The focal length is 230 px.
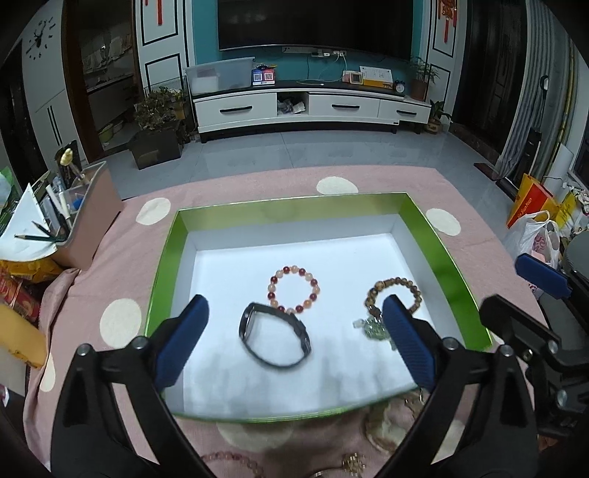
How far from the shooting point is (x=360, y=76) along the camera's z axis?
1.567 meters

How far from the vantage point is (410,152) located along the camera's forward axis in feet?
5.041

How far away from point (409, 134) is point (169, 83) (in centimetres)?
221.1

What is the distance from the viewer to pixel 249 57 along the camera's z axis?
3.877ft

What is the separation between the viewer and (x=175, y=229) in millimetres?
217

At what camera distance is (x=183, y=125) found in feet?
4.826

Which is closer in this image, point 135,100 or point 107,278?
point 107,278

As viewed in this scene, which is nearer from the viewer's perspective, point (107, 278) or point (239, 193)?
point (107, 278)

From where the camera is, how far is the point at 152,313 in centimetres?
14.8

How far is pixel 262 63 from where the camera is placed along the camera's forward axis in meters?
1.446

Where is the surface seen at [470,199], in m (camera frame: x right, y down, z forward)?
(1.170, -0.226, 1.154)

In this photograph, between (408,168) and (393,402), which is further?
(408,168)

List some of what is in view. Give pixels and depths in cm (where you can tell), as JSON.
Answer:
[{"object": "green box", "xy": [165, 264], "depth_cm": 18.8}, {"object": "red bead bracelet", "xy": [294, 289]}]

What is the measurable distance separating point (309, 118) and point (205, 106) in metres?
0.788

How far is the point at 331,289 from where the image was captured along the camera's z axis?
9.67 inches

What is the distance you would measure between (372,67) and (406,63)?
40.1 centimetres

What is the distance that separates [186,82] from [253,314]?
1.942 m

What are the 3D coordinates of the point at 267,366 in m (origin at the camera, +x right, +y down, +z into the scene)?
(-0.026, 0.125, 0.184)
